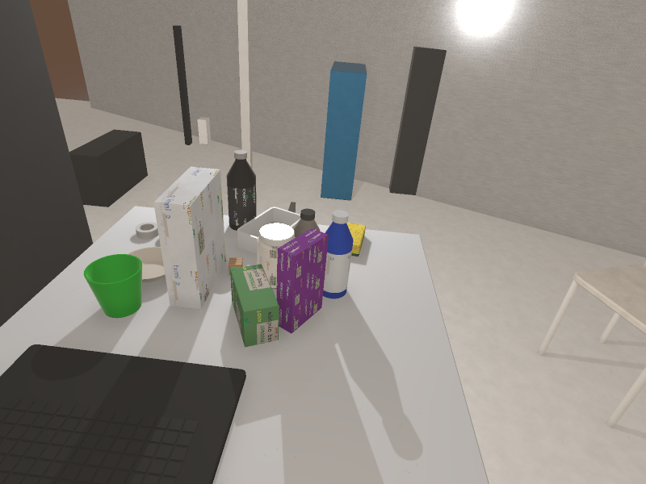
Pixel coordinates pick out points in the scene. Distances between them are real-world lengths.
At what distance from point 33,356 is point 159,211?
28.9 cm

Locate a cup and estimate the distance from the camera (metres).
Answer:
[118,293], 0.670 metres

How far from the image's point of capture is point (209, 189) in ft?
2.355

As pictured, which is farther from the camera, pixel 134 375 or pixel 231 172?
pixel 231 172

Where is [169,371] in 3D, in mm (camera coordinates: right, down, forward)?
(-234, 197, 601)

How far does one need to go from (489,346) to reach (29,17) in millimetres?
2027

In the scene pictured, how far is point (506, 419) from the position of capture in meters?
1.557

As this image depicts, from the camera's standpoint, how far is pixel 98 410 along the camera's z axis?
53.6 cm

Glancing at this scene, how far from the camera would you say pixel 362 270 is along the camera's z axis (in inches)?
35.09

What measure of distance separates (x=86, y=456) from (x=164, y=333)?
0.742 feet

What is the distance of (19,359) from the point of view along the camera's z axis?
0.599 m

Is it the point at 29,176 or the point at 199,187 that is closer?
the point at 199,187

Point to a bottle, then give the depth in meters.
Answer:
(337, 256), 0.745 meters

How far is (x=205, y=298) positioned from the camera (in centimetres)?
76.0

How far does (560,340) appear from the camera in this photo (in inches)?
77.42

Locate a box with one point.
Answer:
[300, 278]

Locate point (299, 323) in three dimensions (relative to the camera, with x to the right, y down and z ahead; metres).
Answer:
(-0.042, 0.147, 0.716)

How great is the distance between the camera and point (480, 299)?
220.5 centimetres

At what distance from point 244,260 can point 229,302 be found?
14.4 cm
